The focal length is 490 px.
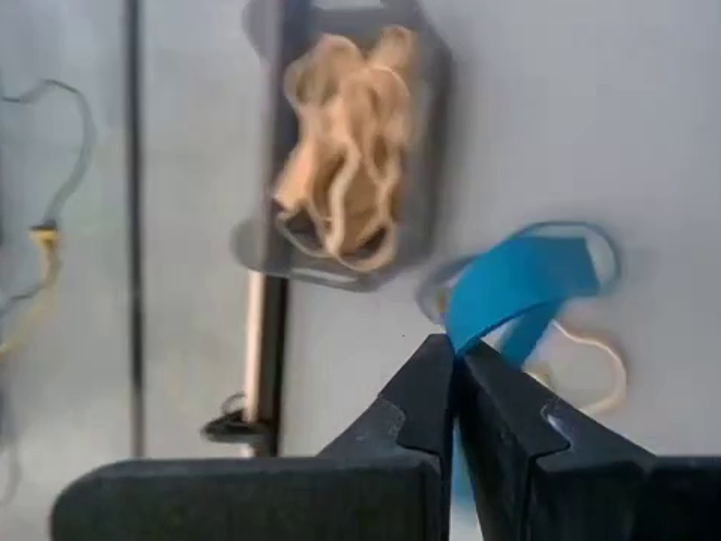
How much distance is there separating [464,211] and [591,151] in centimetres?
9.8

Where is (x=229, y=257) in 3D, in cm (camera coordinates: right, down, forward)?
(-42.0, -4.1, 162.4)

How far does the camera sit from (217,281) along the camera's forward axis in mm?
1660

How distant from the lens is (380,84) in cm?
31.7

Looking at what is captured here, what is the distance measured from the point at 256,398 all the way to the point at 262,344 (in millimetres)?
55

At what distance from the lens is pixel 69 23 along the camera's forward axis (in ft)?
6.171

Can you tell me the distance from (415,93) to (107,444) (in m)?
2.209

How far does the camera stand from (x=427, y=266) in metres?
0.387

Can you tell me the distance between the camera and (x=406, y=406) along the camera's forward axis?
0.071 metres

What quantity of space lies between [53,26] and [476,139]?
214.9cm

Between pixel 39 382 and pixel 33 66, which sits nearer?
pixel 33 66

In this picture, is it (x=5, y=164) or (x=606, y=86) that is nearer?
(x=606, y=86)

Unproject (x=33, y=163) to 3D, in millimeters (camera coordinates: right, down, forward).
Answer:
(-1313, -434, 2095)

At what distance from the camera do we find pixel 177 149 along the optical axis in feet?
5.520

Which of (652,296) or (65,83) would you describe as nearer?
(652,296)

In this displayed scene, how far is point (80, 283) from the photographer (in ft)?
6.688

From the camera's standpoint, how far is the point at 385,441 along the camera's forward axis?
62mm

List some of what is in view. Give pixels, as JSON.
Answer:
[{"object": "tan band", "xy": [592, 362]}, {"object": "blue band", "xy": [487, 323]}]
